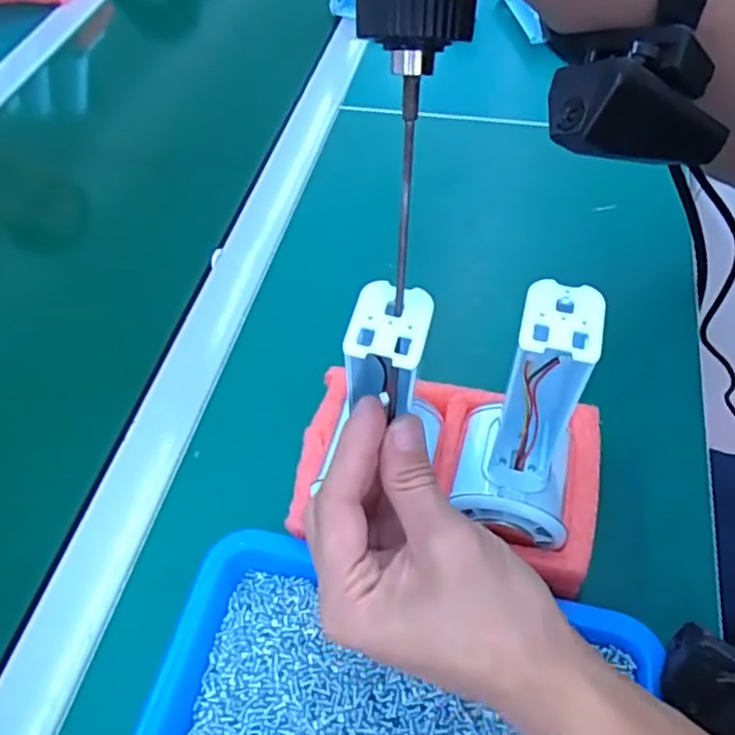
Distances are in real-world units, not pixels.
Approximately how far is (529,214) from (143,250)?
1099 millimetres

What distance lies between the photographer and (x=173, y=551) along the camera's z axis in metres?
0.35

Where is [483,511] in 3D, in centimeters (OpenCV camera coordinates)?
(5.2, 6.4, 27.9)

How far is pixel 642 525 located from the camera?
0.35 meters

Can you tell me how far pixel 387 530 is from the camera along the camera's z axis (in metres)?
0.26

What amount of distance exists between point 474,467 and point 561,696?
111 millimetres

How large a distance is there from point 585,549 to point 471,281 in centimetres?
27.0

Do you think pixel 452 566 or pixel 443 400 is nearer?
pixel 452 566

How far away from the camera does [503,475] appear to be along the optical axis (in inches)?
10.97

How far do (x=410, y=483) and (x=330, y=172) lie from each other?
1.215ft

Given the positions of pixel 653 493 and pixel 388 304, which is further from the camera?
pixel 653 493

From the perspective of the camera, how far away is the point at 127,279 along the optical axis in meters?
1.29

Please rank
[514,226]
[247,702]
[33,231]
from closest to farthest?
[247,702]
[514,226]
[33,231]

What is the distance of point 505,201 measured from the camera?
1.575 ft

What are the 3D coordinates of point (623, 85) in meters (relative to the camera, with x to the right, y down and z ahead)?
(0.084, -0.093, 0.206)

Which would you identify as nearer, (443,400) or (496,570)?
(496,570)

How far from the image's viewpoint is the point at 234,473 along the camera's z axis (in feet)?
1.28

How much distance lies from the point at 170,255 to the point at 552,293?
1401 mm

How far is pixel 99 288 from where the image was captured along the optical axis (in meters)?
1.24

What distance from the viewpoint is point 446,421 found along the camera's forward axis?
0.33m

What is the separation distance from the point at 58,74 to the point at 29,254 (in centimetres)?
39.0

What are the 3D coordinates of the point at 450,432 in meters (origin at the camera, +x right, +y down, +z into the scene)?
(0.043, 0.033, 0.322)

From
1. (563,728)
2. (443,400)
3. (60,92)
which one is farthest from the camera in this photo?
(60,92)
